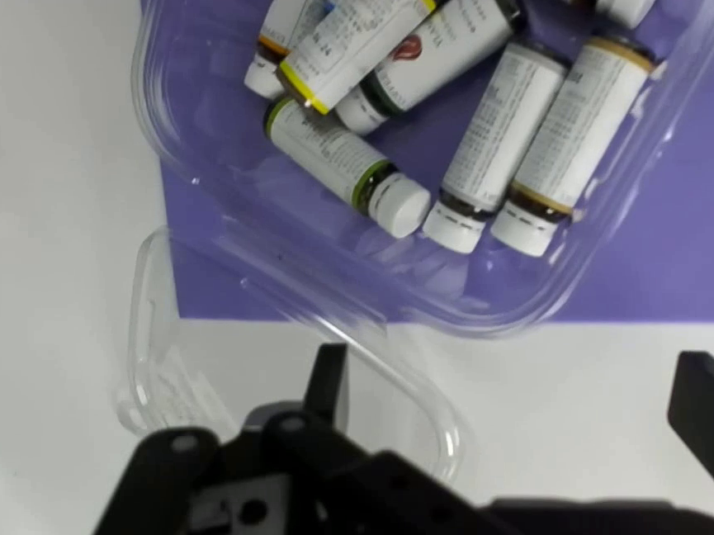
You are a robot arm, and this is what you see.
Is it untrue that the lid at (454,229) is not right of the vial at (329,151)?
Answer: yes
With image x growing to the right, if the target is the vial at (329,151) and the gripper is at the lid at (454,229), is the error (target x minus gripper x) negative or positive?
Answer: negative
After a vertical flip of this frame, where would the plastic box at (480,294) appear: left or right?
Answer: right
